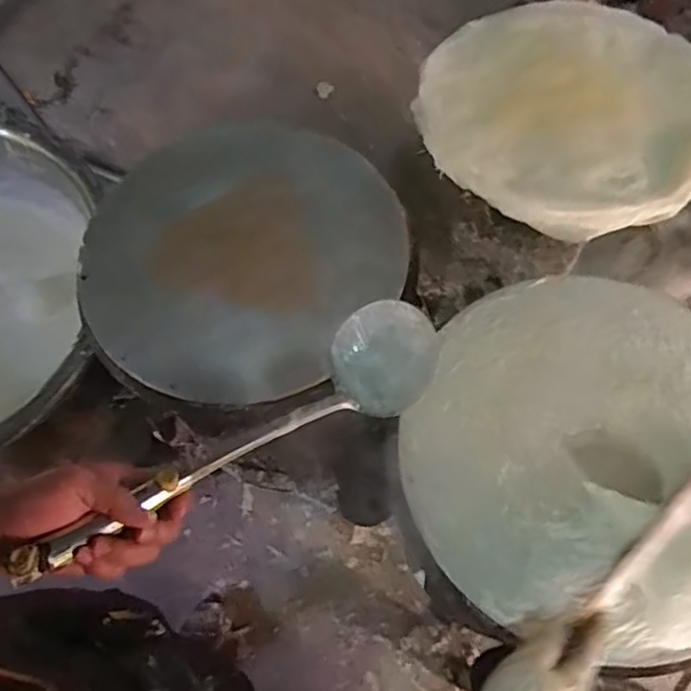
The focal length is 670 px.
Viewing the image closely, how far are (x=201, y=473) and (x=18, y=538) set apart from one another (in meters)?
0.120

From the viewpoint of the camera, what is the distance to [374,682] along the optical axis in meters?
1.351

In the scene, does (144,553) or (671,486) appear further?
(671,486)

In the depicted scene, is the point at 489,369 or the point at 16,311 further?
the point at 16,311

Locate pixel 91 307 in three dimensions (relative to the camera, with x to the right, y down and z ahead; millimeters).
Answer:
(-304, -45, 801)

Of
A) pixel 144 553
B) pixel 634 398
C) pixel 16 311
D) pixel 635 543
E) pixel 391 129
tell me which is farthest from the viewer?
pixel 391 129

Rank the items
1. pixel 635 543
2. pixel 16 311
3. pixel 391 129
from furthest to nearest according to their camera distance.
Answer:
pixel 391 129 > pixel 16 311 > pixel 635 543

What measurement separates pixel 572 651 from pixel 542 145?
60.3cm

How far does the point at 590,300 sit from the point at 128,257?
21.65 inches

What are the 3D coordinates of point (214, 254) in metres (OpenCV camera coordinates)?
(-0.163, -0.113, 0.830)

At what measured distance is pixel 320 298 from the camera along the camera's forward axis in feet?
2.565

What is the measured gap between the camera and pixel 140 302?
31.23 inches

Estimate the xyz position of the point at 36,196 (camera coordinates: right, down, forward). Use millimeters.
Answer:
(-522, -251, 1128)

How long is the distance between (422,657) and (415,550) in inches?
31.67

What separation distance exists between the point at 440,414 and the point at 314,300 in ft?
0.673

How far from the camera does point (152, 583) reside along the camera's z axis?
1.449 metres

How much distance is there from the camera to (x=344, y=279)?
79.5 cm

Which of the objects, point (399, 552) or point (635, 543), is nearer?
point (635, 543)

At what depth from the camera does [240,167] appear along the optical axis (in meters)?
0.900

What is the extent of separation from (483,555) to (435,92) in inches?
23.38

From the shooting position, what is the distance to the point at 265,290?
801 millimetres

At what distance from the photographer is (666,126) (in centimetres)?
84.4

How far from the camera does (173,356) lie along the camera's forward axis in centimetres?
75.2
